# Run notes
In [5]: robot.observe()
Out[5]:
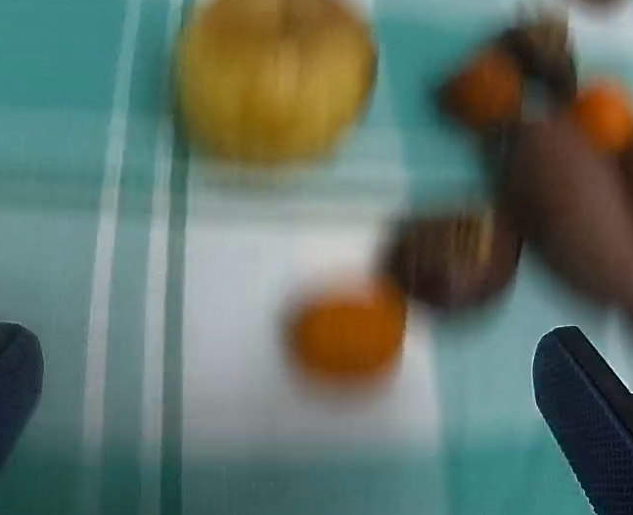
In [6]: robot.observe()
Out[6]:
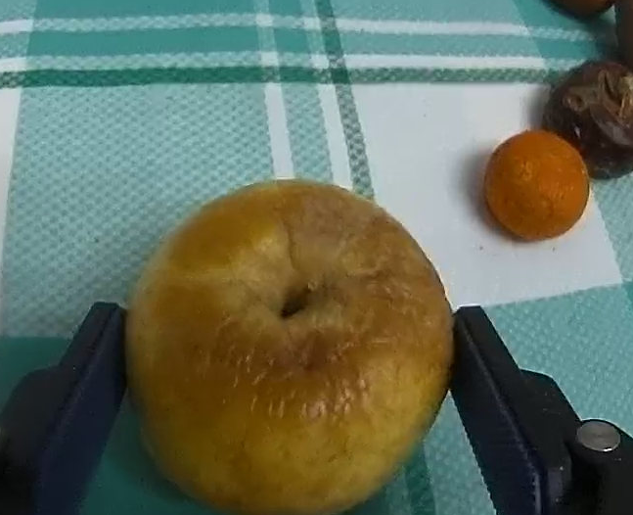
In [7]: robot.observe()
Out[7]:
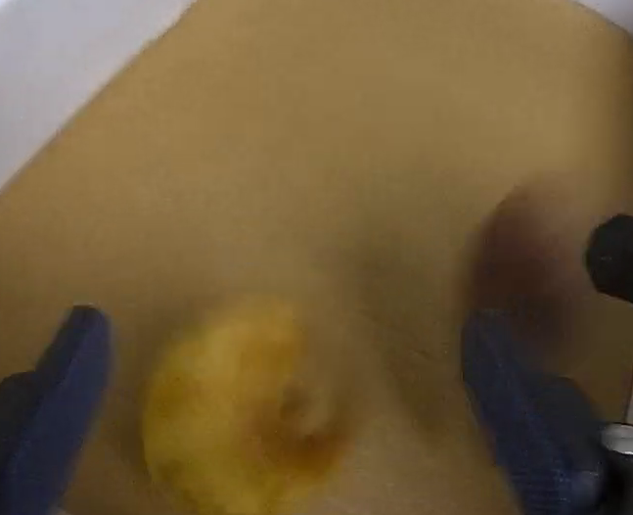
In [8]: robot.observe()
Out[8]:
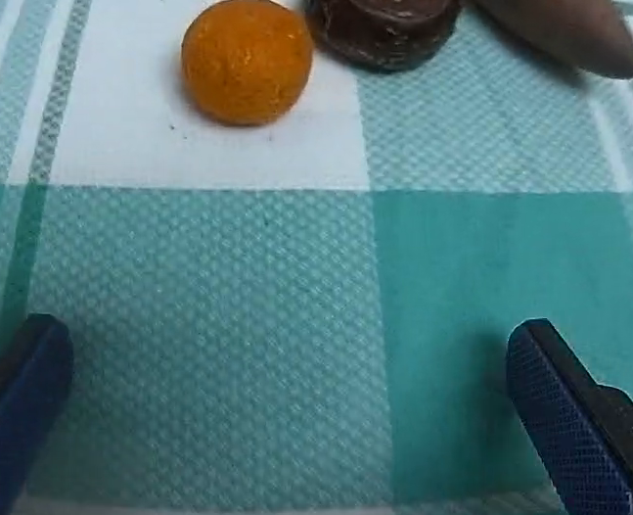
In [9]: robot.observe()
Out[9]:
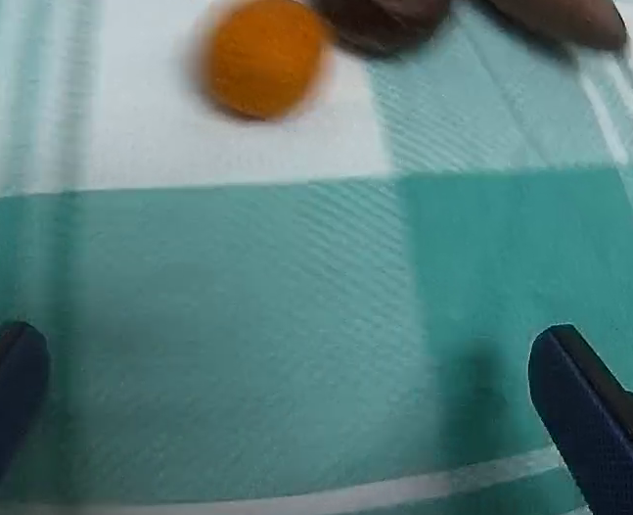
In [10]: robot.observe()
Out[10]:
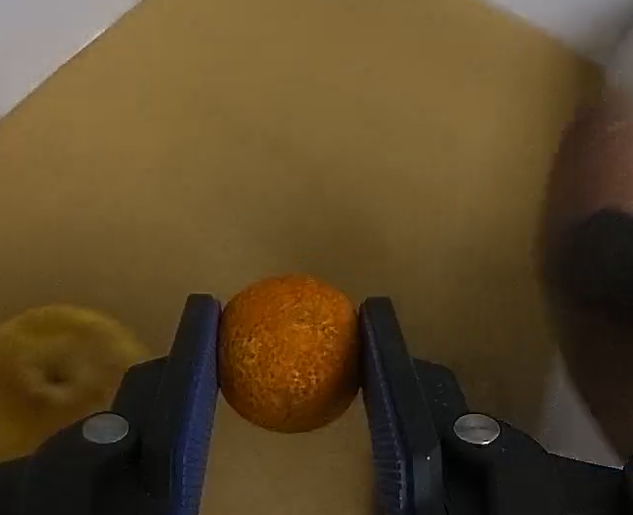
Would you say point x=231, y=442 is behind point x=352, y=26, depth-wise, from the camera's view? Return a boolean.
false

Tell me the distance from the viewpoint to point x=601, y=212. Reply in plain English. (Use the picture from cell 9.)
Maybe 15.3 cm.

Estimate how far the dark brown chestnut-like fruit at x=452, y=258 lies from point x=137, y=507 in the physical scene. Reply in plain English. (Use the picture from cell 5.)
Straight line: 11.5 cm.

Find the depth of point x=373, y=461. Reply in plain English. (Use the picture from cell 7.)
It's about 22.4 cm away.

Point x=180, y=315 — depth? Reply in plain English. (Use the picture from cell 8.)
Looks like 12.4 cm.

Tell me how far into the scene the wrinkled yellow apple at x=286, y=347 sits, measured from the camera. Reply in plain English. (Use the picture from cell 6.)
Roughly 9.4 cm.

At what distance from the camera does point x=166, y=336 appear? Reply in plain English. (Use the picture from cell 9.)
It's about 12.5 cm away.

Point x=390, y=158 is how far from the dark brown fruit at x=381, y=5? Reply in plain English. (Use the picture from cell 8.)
3.9 cm or so.

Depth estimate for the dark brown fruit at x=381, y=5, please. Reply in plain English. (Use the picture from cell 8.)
I'd estimate 14.2 cm.

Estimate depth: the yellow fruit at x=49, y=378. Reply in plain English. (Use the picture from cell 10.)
Its depth is about 17.4 cm.

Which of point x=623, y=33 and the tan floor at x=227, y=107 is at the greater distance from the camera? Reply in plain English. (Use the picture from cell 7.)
Point x=623, y=33 sits farther back.

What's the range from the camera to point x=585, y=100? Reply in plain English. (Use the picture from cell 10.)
That's 38.7 cm.

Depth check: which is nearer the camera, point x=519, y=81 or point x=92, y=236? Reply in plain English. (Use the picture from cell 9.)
Point x=92, y=236, it seems.

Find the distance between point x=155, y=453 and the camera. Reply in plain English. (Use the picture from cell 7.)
Roughly 16.5 cm.

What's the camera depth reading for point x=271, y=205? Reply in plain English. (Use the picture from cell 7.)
Close to 26.3 cm.

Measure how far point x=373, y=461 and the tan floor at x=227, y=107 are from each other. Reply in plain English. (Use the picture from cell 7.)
It comes to 17.3 cm.

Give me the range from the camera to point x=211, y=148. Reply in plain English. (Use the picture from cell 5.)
I'd estimate 18.0 cm.

